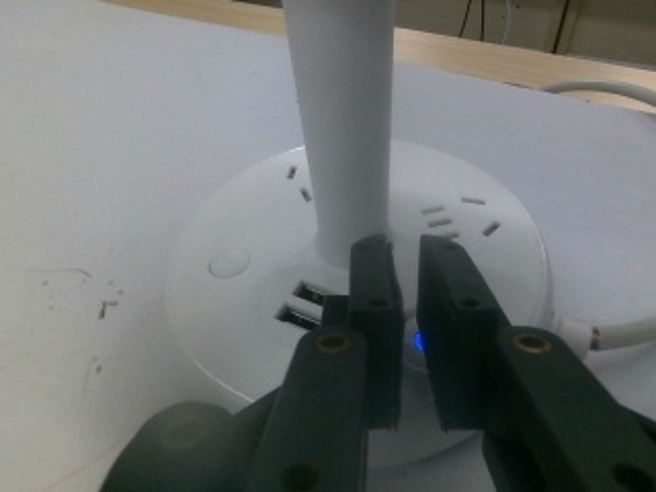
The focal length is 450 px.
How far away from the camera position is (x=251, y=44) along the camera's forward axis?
0.32 metres

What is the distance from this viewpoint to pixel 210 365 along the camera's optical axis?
4.40 inches

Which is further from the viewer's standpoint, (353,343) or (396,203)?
(396,203)

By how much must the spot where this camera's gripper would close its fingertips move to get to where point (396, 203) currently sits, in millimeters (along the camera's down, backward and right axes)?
(-20, -34, 5)

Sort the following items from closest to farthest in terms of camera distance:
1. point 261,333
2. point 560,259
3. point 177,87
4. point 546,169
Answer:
point 261,333
point 560,259
point 546,169
point 177,87

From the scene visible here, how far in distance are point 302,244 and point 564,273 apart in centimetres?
9.6

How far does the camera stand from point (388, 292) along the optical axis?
0.08 metres

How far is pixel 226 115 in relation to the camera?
0.26 meters

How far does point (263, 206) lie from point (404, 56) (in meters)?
0.24

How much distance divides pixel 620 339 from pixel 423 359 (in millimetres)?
68

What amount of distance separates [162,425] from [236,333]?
58 mm

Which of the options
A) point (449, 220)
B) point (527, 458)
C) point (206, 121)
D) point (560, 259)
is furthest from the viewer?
point (206, 121)

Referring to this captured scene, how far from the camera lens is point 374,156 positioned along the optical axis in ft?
0.35

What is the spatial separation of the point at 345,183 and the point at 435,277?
3.7 cm

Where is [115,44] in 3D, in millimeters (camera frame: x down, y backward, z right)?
(-150, -342, -156)

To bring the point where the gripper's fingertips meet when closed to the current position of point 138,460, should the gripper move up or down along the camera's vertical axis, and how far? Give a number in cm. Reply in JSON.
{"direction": "down", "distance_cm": 1.9}

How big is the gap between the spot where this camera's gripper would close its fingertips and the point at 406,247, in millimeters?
14

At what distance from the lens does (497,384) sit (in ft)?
0.22

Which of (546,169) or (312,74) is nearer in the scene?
(312,74)

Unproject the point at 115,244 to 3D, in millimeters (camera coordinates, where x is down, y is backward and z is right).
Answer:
(0, -189, -86)

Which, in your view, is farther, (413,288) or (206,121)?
(206,121)

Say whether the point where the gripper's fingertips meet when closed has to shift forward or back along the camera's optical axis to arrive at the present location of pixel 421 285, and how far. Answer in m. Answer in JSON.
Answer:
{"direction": "back", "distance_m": 0.017}

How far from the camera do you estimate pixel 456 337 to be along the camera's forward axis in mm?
73

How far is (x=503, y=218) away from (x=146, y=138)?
0.19m

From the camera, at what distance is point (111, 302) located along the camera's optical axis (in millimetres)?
167

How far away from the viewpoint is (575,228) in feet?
0.56

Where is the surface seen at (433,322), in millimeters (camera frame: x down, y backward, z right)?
(15, -84, 20)
